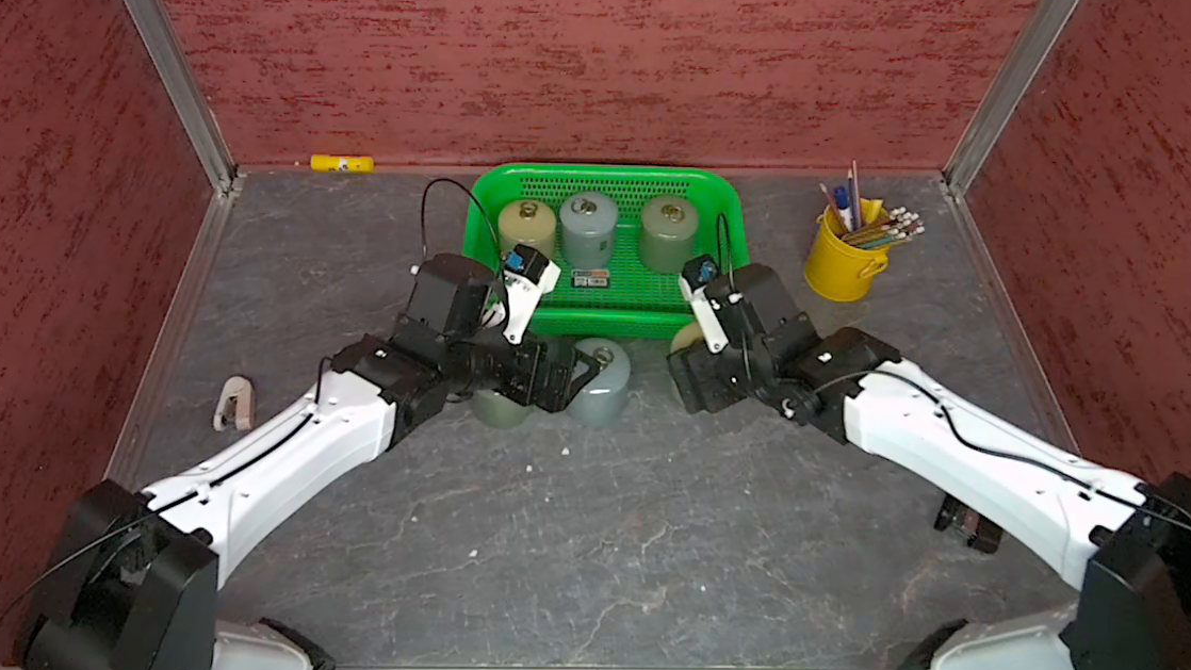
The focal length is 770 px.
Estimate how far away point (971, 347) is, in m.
1.040
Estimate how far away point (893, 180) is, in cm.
122.8
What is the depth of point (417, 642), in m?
0.803
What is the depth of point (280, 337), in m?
1.039
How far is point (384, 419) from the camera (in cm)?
58.0
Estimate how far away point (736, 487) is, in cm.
91.3
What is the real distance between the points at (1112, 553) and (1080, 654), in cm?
8.7
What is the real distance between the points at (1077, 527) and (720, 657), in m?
0.455
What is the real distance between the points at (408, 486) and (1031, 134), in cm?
97.8
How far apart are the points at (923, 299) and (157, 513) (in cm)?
98.8
